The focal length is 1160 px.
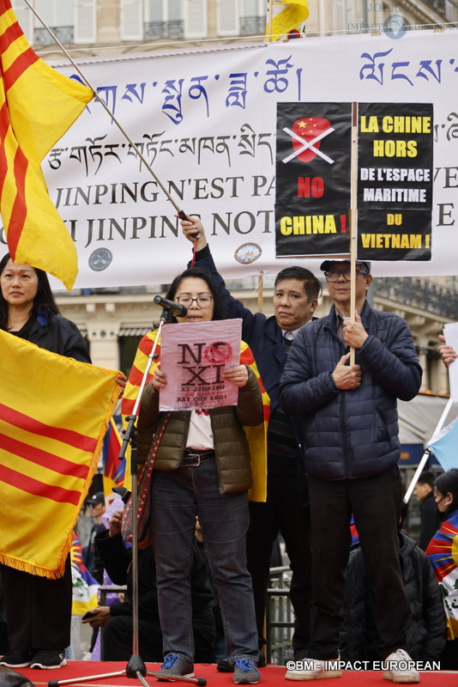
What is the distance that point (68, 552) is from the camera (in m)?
6.17

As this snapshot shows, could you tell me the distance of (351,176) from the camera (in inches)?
248

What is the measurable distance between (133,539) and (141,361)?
1164mm

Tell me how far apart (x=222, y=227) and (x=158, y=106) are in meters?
1.00

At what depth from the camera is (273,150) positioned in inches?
296

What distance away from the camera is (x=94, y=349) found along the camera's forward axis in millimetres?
30172

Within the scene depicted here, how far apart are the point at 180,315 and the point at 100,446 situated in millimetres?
1096

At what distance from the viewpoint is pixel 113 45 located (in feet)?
100

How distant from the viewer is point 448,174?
7.30 metres

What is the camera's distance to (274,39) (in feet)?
25.8

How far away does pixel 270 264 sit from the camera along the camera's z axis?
23.9 feet

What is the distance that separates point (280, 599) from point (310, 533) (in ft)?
4.54

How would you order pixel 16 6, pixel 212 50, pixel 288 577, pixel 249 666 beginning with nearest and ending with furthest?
pixel 249 666 → pixel 212 50 → pixel 288 577 → pixel 16 6

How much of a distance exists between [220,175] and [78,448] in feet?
7.21

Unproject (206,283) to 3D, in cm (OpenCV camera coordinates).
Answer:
(-12, -31, 594)

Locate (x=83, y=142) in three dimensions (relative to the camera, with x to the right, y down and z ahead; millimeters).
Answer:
(-980, -1350, 7809)

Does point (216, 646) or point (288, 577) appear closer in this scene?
point (216, 646)

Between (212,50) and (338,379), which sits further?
(212,50)

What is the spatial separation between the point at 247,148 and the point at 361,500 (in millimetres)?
2849

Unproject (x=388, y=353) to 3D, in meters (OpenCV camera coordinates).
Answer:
(0.77, 0.05, 5.60)

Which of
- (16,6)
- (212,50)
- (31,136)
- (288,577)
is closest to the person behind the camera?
(31,136)

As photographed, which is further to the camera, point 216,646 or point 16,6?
point 16,6

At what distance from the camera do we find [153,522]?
18.6 feet
